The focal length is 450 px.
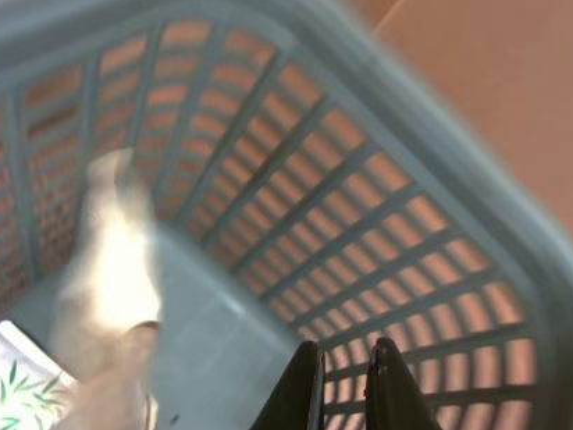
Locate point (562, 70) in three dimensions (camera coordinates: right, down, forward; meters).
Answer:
(0.292, -0.153, 0.441)

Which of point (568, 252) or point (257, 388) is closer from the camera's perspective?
point (568, 252)

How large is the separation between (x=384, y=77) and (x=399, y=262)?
0.121 m

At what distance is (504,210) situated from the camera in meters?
0.222

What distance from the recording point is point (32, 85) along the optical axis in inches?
7.74

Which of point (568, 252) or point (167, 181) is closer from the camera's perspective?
point (568, 252)

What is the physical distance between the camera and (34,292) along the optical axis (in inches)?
13.21

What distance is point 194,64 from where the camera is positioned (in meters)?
0.267

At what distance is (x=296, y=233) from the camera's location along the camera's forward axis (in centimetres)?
32.9

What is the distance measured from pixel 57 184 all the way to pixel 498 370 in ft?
0.890

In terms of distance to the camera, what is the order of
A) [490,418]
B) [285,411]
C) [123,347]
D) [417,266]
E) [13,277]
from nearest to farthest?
[285,411] → [490,418] → [417,266] → [13,277] → [123,347]

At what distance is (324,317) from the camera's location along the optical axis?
0.364 m

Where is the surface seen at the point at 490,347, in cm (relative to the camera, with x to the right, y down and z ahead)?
(12.2, 8.0, 26.0)

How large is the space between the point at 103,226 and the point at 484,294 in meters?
0.271

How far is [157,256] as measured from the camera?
395mm

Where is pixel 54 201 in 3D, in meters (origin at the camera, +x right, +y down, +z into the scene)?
(-0.133, -0.008, 0.278)

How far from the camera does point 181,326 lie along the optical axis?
1.255ft

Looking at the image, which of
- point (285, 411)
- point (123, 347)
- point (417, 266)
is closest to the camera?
point (285, 411)

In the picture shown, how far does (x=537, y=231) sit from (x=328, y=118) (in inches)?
5.02

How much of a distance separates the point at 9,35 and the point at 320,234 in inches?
8.07

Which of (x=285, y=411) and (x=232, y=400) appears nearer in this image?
(x=285, y=411)

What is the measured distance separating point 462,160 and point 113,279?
0.276 meters

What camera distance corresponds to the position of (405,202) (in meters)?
0.257
